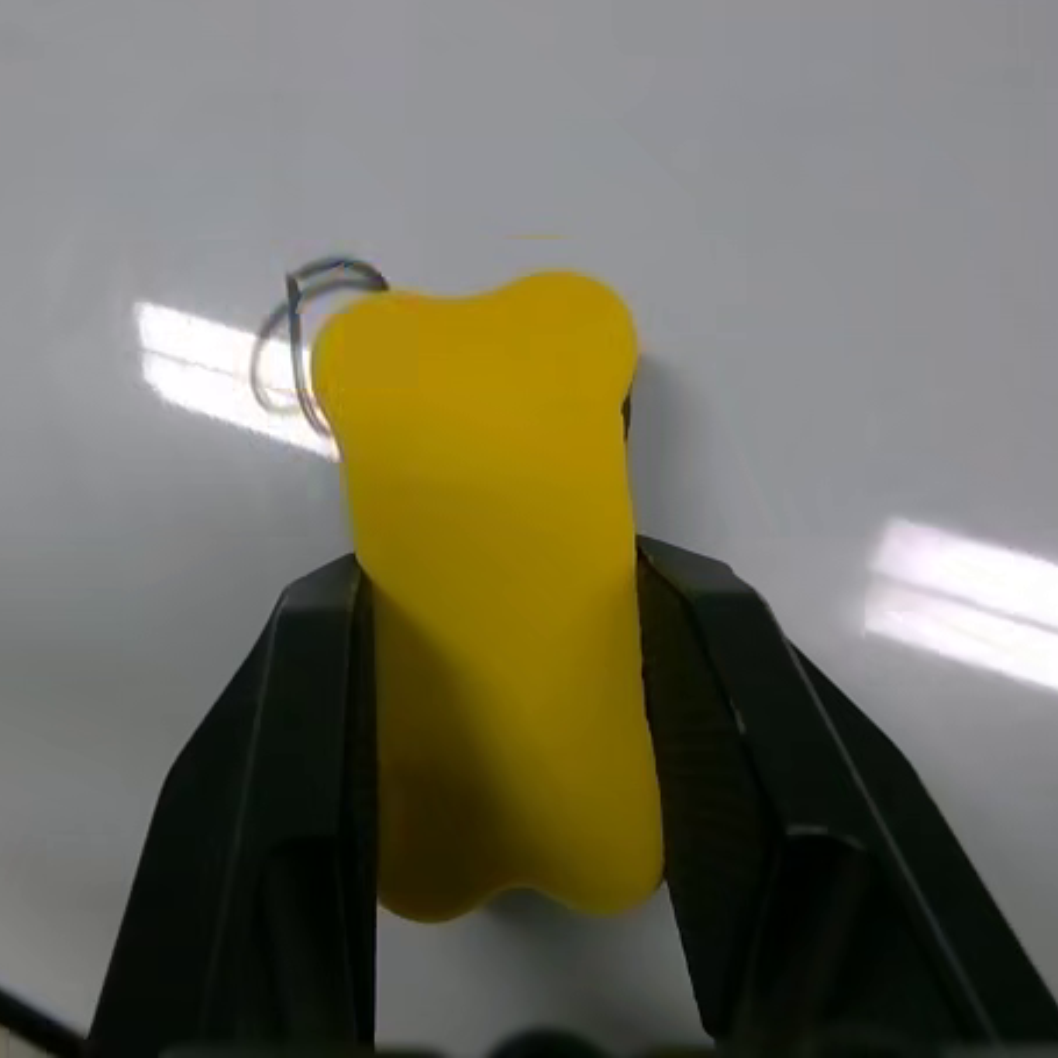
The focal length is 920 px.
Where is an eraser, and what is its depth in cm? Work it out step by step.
Position in the image: (489, 596)
Opposite edges: (470, 296), (502, 892)
Apparent span = sqrt((502 - 470)^2 + (892 - 296)^2) = 597 px
Physical span ≈ 6.1 cm
Depth = focal length * physical span / apparent span = 920 * 6.1 / 597 = 9.4 cm
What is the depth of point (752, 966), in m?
0.07
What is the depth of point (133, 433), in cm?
13.9
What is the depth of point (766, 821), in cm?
6.3
